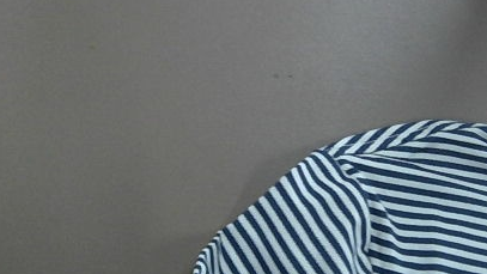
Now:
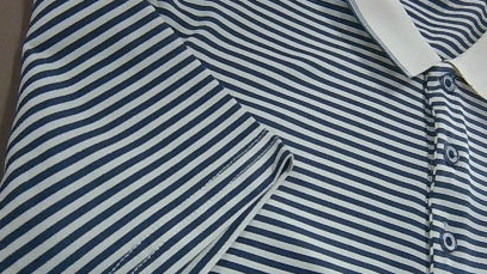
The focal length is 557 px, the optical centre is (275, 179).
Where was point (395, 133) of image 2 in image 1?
out of view
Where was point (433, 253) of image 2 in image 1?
out of view
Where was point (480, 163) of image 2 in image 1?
out of view
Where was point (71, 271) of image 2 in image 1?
out of view
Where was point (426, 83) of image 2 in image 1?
out of view
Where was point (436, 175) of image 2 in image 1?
out of view
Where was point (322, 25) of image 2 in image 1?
out of view
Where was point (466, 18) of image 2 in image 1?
out of view
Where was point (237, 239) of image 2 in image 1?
out of view
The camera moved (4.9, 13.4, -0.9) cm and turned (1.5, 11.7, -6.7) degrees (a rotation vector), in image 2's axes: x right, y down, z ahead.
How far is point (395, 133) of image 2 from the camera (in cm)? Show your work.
Match in image 1: out of view, so can't triangulate
Estimated depth ≈ 30.7 cm
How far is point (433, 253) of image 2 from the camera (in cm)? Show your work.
Match in image 1: out of view, so can't triangulate
Estimated depth ≈ 28.7 cm
